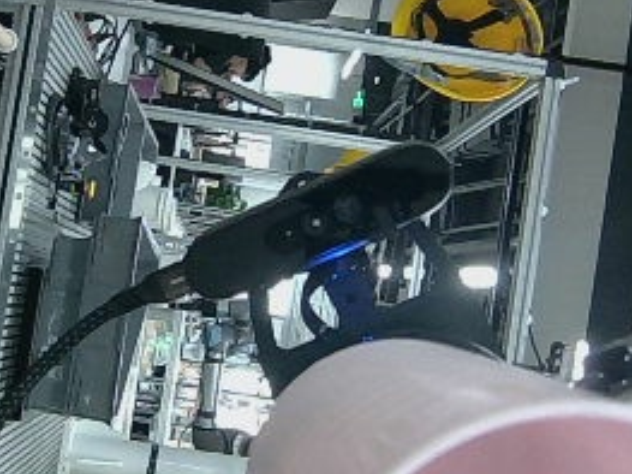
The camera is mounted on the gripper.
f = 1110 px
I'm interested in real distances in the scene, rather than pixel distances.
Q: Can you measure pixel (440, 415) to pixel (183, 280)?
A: ~7.6 inches
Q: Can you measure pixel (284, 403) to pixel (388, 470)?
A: ~2.8 inches
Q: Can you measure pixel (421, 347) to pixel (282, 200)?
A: ~4.8 inches
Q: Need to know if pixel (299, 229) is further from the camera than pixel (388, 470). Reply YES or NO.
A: YES
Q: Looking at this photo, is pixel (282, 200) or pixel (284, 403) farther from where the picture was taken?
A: pixel (282, 200)
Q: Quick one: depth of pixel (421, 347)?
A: ~8.8 inches
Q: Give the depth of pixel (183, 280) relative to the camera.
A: ~13.7 inches
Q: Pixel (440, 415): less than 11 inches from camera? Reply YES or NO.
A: YES
